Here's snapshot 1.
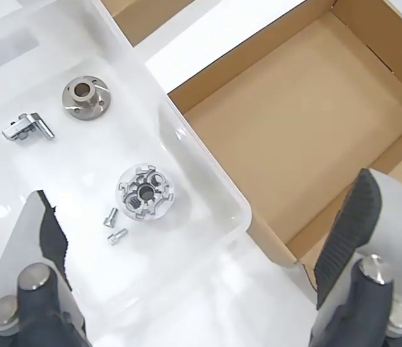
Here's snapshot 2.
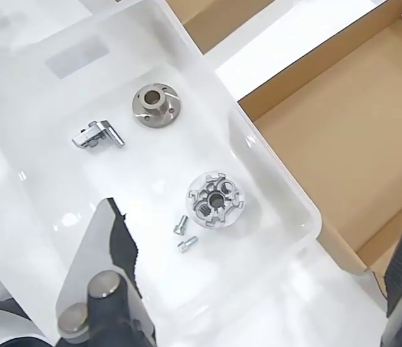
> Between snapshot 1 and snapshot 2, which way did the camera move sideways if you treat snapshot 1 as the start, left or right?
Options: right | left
left
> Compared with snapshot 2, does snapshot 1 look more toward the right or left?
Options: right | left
right
